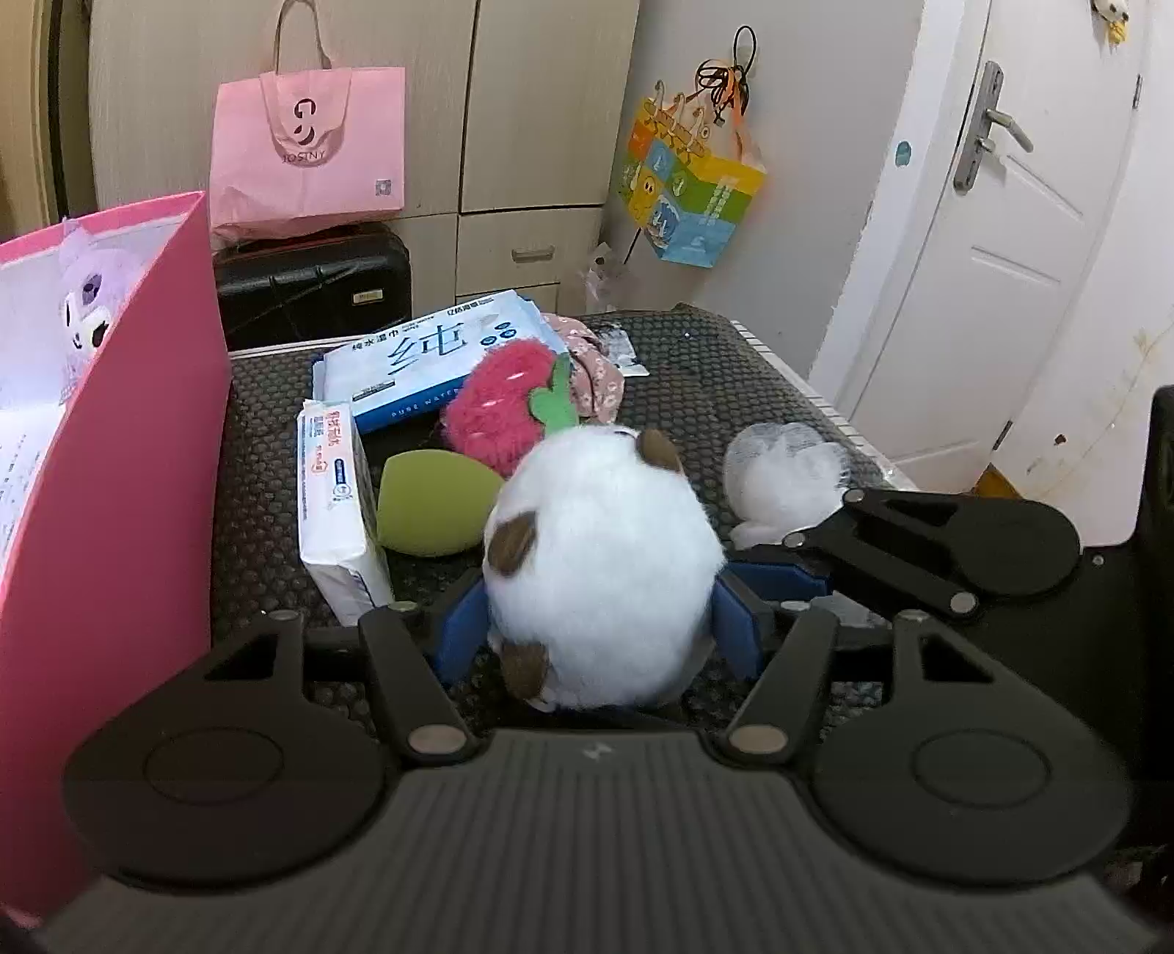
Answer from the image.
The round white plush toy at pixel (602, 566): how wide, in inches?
Somewhere near 2.6in.
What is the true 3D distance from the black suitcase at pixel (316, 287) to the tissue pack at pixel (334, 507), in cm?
Best guess: 69.8cm.
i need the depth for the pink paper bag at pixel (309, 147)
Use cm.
66.1cm or so.
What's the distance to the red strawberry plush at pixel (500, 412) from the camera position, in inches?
Somewhere near 8.4in.
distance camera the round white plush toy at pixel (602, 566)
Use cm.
13.2cm or so.
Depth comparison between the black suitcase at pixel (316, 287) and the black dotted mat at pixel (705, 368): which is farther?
The black suitcase, I'd say.
